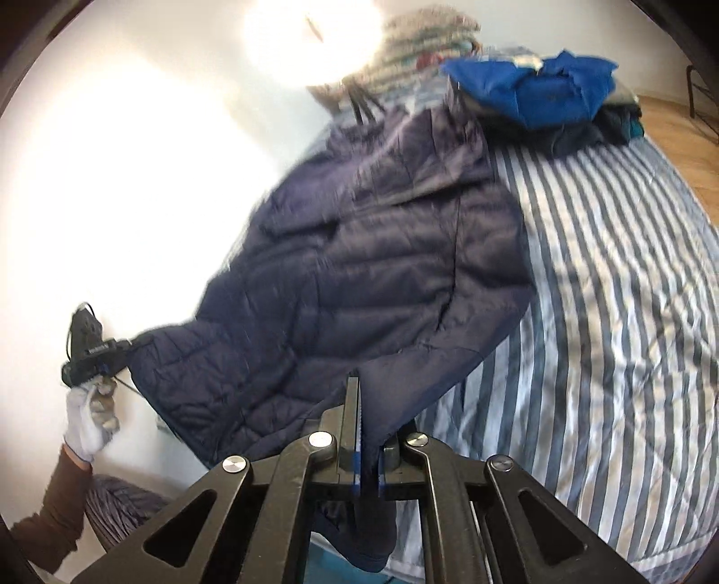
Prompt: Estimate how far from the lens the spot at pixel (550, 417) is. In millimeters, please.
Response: It's roughly 156 mm from the lens.

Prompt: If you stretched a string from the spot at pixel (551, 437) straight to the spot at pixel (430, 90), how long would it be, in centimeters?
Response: Just about 104.3 cm.

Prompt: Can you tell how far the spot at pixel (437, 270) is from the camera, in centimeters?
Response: About 25.5 cm from the camera.

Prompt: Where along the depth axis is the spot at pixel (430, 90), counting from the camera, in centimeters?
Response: Around 72.1 cm.

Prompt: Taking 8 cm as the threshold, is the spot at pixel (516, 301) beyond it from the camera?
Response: Yes.

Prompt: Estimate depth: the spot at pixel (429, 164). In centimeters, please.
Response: Close to 34.4 cm.

